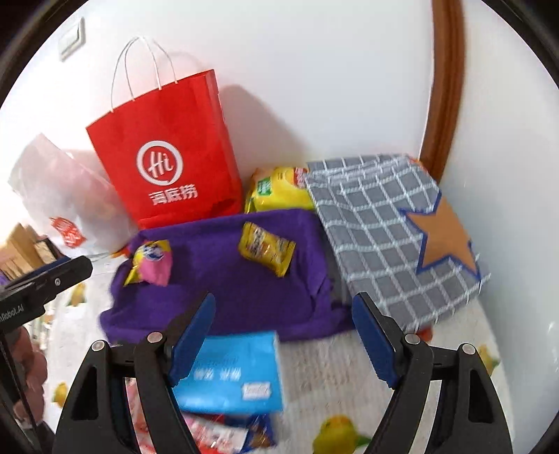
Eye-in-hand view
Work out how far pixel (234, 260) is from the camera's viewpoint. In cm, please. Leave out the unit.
34.0
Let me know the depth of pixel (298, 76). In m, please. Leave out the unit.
0.316
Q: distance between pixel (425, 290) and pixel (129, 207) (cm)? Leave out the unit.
52.7
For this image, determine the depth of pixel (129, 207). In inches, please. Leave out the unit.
13.3
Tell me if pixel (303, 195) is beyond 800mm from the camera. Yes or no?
no
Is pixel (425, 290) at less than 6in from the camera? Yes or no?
no
